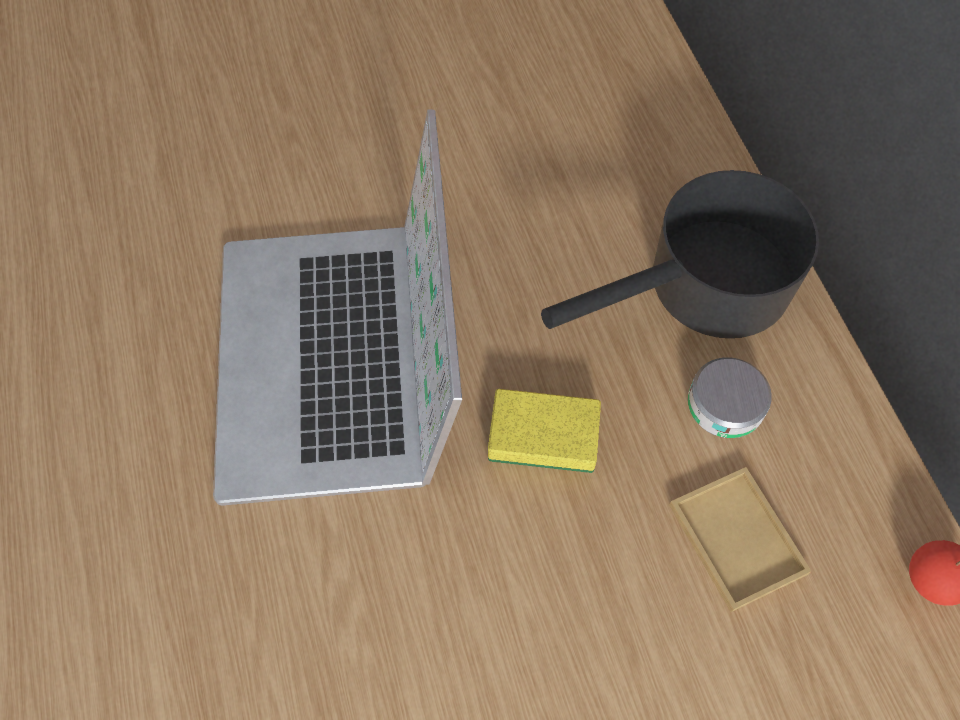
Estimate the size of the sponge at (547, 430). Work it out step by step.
Actual size ~ 11.2 cm
Edge pixels: (491, 424), (597, 436)
Apparent size = sqrt((597 - 491)**2 + (436 - 424)**2) = 107 px
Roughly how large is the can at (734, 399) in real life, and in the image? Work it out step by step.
Actual size ~ 8.3 cm
Edge pixels: (693, 379), (764, 415)
Apparent size = sqrt((764 - 693)**2 + (415 - 379)**2) = 80 px
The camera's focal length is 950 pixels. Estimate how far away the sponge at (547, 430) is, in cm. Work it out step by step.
Depth = focal length * actual size / apparent size = 950 * 11.2 / 107 = 99.4 cm
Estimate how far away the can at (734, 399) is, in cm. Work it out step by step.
Depth = focal length * actual size / apparent size = 950 * 8.3 / 80 = 98.6 cm
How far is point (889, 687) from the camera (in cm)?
91.3
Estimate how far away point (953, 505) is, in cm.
161.1
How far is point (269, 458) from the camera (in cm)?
101.7
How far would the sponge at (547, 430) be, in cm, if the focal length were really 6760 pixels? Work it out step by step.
Depth = focal length * actual size / apparent size = 6760 * 11.2 / 107 = 707.6 cm
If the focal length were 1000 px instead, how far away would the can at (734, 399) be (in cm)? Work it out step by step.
Depth = focal length * actual size / apparent size = 1000 * 8.3 / 80 = 103.8 cm
